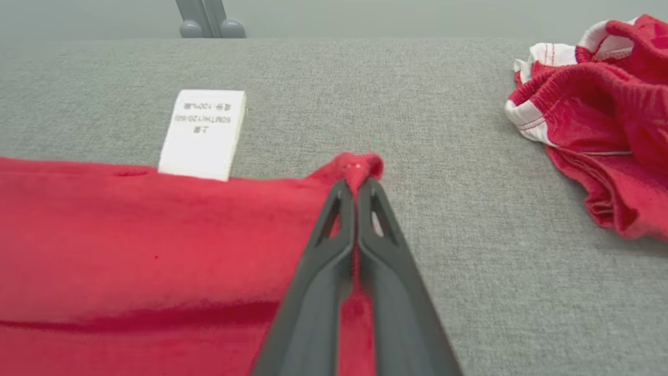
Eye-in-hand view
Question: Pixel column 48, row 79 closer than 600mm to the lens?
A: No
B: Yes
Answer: B

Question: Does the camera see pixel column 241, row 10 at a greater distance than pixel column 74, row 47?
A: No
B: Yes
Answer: B

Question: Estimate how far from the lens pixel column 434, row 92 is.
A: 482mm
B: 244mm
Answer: B

